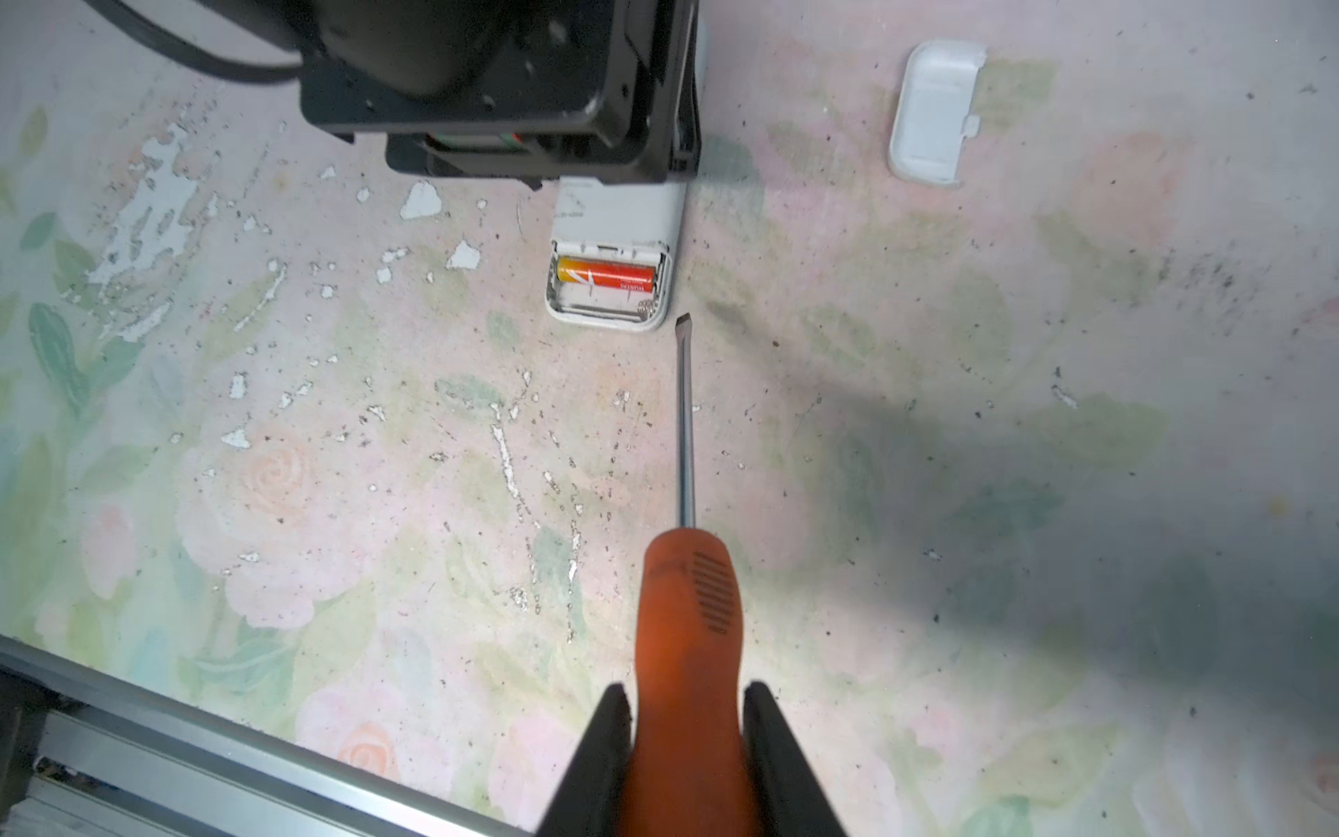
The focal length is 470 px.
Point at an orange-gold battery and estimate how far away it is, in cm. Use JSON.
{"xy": [630, 277], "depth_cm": 20.2}
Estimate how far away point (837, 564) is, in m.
0.196
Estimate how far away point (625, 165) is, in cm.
12.5
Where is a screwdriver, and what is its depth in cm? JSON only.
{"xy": [685, 780], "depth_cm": 6.7}
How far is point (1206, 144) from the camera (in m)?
0.189
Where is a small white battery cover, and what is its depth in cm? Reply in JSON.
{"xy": [932, 123], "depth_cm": 20.1}
